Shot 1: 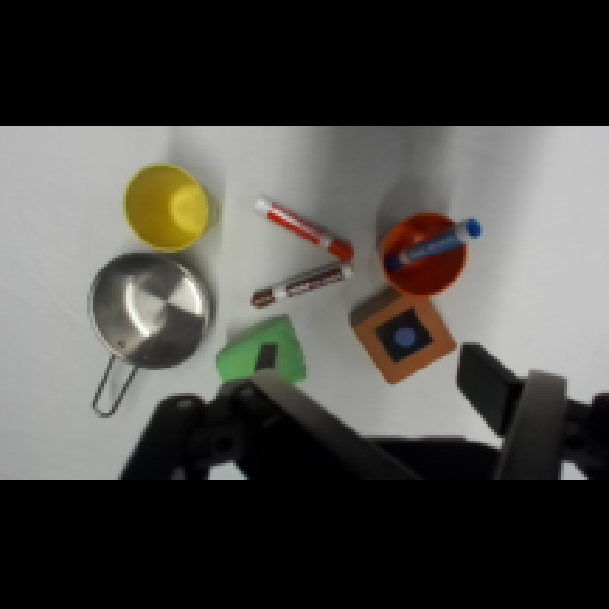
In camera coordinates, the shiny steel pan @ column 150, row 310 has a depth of 433 mm.
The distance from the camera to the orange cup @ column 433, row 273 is 369 mm.
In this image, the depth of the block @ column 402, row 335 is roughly 392 mm.
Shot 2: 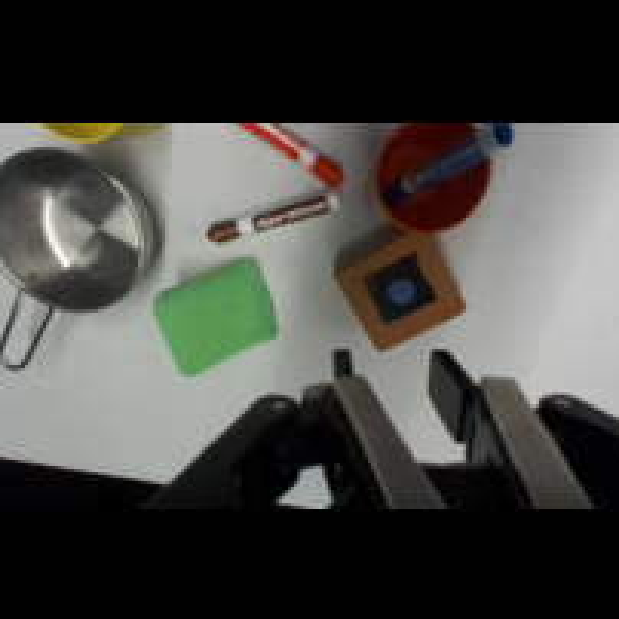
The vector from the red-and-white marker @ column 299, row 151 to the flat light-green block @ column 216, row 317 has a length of 164 mm.
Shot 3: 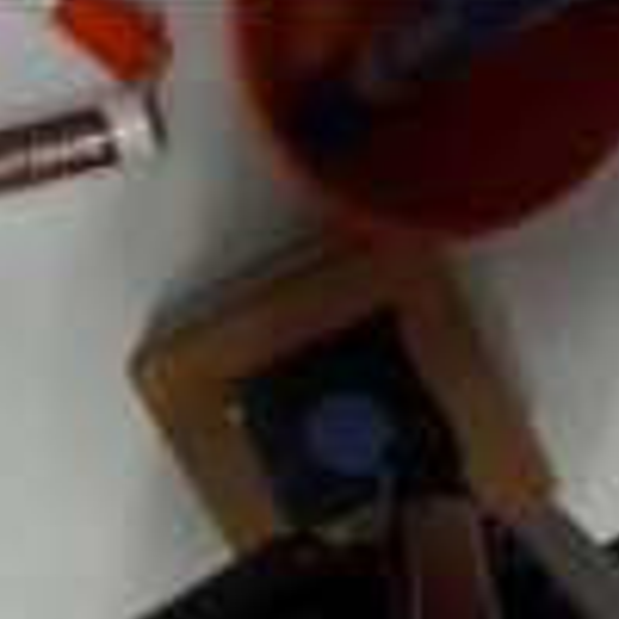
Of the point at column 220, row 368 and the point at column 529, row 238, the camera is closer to the point at column 220, row 368.
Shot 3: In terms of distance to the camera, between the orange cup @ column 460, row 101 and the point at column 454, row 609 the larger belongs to the orange cup @ column 460, row 101.
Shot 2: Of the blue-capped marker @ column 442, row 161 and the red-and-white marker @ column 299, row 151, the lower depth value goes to the blue-capped marker.
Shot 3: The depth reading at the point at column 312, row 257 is 206 mm.
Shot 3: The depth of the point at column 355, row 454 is 202 mm.
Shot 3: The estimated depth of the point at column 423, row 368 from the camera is 199 mm.
